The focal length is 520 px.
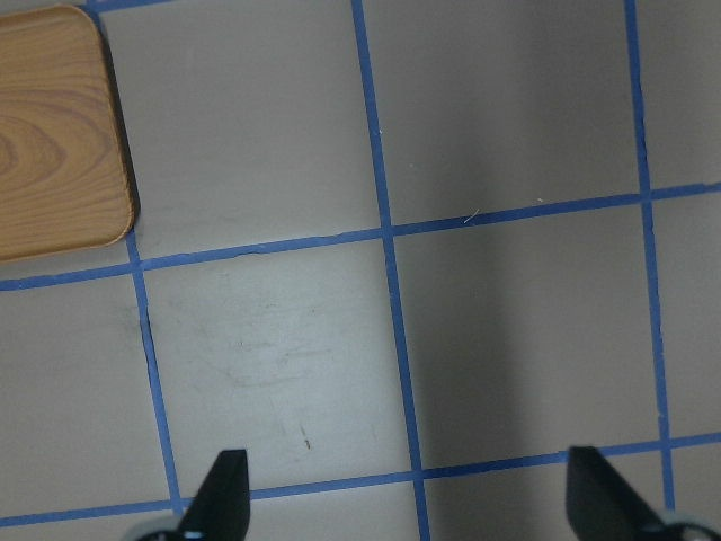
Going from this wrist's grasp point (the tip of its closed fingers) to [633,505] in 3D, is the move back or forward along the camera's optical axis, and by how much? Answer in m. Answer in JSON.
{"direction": "back", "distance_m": 0.047}

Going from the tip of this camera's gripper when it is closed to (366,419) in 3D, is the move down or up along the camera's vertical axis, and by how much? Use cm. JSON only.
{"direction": "down", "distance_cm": 8.8}

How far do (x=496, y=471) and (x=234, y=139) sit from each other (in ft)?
1.329

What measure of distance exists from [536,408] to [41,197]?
51.3 centimetres

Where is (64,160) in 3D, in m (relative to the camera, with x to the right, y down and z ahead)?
(-0.282, -0.102, 0.487)

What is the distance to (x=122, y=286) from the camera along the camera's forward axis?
500 millimetres

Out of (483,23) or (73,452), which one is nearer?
(483,23)

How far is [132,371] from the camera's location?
507 millimetres

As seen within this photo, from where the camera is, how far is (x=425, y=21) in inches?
18.57

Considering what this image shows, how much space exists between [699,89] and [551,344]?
268 mm

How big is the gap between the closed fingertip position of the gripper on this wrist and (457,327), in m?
0.344

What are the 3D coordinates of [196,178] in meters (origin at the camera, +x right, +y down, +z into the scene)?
(-0.158, -0.085, 0.489)

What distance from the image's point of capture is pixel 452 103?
0.478m

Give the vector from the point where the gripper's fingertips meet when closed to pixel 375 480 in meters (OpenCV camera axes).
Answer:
(-0.002, 0.149, 0.351)

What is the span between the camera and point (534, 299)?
49.2 centimetres

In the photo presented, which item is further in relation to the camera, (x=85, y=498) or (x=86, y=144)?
(x=85, y=498)

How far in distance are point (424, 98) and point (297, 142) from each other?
123mm

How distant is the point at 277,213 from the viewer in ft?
1.609

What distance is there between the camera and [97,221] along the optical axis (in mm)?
491

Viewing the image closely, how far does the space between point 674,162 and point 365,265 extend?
0.299 metres

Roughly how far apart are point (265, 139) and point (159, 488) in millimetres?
359

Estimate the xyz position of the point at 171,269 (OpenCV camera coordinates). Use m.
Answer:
(-0.185, 0.000, 0.497)

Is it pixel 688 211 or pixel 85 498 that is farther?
pixel 85 498

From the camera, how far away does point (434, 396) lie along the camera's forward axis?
50.3 cm

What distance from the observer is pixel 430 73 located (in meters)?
0.476
